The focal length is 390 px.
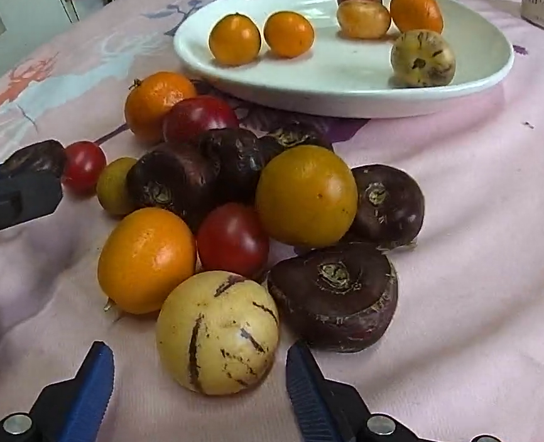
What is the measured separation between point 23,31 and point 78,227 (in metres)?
1.359

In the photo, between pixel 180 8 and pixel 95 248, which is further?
pixel 180 8

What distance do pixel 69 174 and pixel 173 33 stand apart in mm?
250

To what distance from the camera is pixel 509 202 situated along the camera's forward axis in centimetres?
17.0

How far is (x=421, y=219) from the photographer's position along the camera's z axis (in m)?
0.151

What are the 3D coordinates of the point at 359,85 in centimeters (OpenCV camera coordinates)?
(5.9, -8.7, 23.8)

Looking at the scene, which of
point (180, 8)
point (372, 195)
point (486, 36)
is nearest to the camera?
point (372, 195)

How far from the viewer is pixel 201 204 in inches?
6.10

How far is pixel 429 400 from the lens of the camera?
0.361ft

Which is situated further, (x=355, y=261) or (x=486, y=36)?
(x=486, y=36)

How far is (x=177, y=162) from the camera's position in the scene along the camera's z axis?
0.156 metres

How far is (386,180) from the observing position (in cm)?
15.9

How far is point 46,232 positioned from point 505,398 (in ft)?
0.737

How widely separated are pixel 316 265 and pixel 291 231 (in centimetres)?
1.5

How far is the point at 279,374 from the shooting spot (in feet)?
0.406

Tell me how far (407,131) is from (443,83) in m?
0.042

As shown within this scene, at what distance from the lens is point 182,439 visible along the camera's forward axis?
108mm

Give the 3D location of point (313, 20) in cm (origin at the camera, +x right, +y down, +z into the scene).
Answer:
(4.5, -18.5, 32.5)

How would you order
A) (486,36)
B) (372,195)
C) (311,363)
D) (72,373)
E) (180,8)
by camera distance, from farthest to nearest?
(180,8) > (486,36) > (372,195) > (72,373) > (311,363)

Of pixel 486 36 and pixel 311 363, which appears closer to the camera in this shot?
pixel 311 363

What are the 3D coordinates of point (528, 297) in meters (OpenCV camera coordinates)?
(0.108, 0.028, 0.132)

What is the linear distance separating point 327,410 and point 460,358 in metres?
0.066

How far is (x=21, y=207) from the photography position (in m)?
0.127
